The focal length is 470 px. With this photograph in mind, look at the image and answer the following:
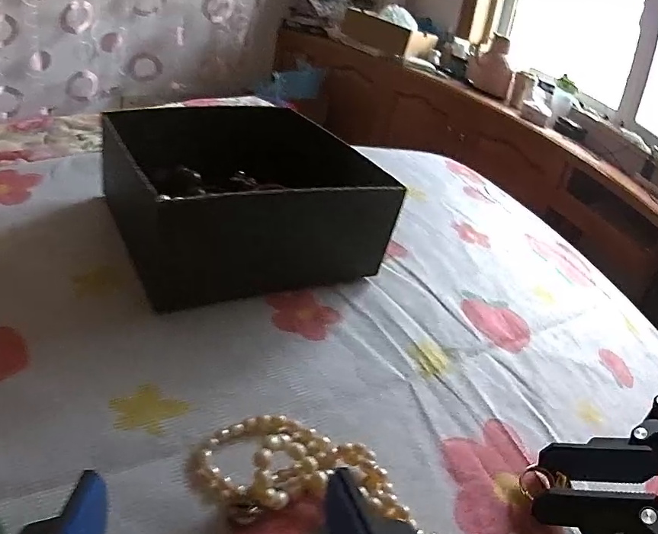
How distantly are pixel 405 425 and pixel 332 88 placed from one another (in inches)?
77.28

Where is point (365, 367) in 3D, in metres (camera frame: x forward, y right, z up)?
(0.204, 0.017, -0.044)

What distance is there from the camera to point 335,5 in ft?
6.36

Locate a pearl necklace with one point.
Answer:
(280, 468)

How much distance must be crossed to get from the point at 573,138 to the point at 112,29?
1819mm

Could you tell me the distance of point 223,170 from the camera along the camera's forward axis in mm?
300

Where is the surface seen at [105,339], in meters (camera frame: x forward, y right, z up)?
(0.175, -0.091, -0.028)

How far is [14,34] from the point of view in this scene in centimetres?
140.4

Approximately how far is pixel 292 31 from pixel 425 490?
225.4cm

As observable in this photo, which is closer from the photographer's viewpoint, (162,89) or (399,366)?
(399,366)

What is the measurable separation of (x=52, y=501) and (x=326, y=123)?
2.02m

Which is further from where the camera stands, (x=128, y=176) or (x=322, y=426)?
(x=128, y=176)

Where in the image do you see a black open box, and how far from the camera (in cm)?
(249, 216), 19.2 cm

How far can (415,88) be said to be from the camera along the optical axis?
162.7 centimetres

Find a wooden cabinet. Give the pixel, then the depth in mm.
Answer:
[486,117], 1426 mm

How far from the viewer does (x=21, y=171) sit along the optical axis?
0.926 feet

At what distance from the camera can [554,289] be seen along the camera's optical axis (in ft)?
1.10

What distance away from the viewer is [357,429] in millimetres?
174

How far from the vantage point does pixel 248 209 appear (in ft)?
0.62
